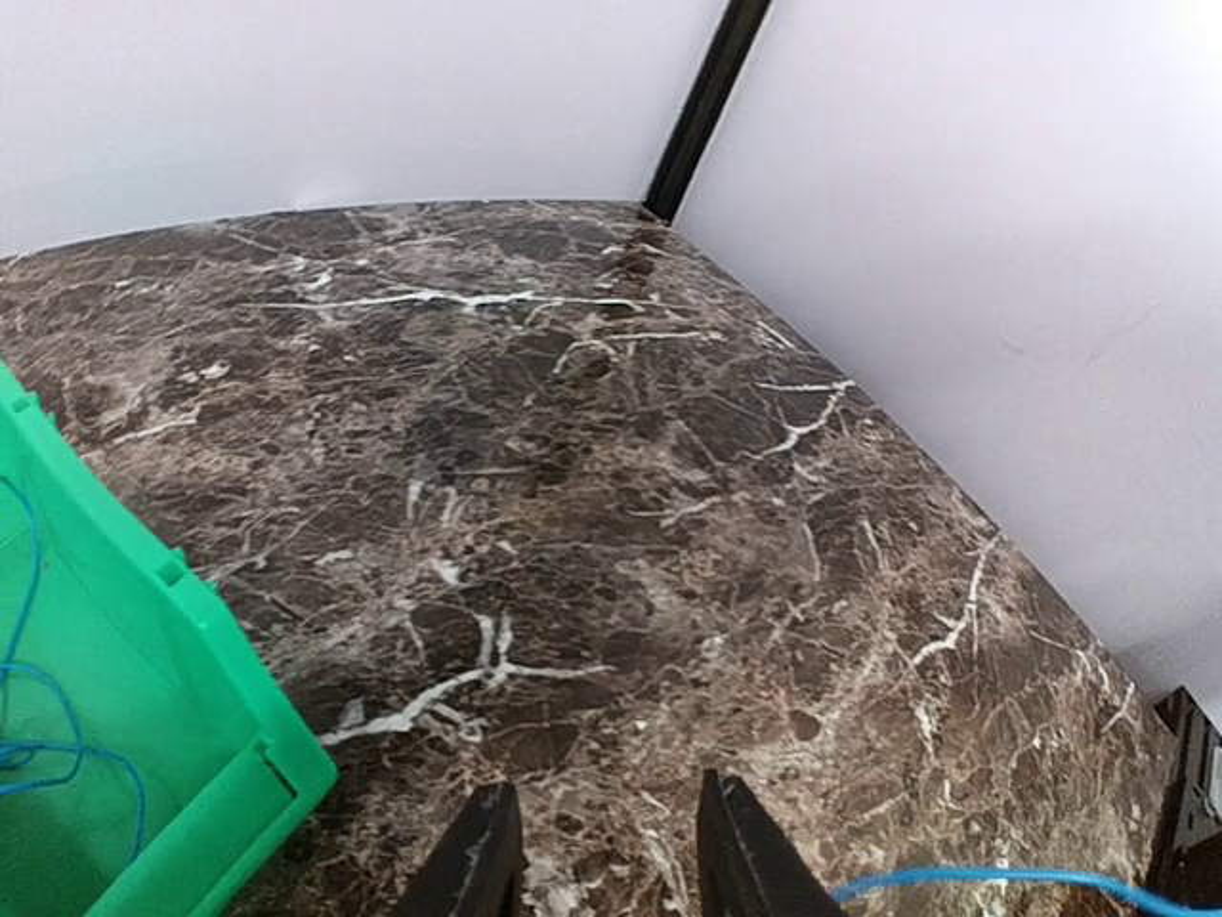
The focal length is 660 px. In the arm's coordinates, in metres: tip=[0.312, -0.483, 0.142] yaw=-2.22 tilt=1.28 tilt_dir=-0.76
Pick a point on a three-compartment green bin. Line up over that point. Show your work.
Three-compartment green bin: pixel (167, 686)
Spot straight below the gripper: (473, 913)
Gap right in the image ~ -0.116 m
Gap up in the image ~ 0.052 m
Image right, in the arm's axes = (cos(yaw), sin(yaw)) = (cos(-2.22), sin(-2.22)) = (-0.605, -0.797)
Image up, in the arm's axes = (-sin(yaw), cos(yaw)) = (0.797, -0.605)
Move = gap right * image right + gap up * image up = -0.116 * (-0.605, -0.797) + 0.052 * (0.797, -0.605) = (0.112, 0.061) m
Target = tip + move = (0.312, -0.483) + (0.112, 0.061) = (0.424, -0.422) m
Distance to move = sqrt(0.112**2 + 0.061**2) = 0.128 m
Lined up before moving (within 0.02 m)? 0.128 >= 0.02, so no
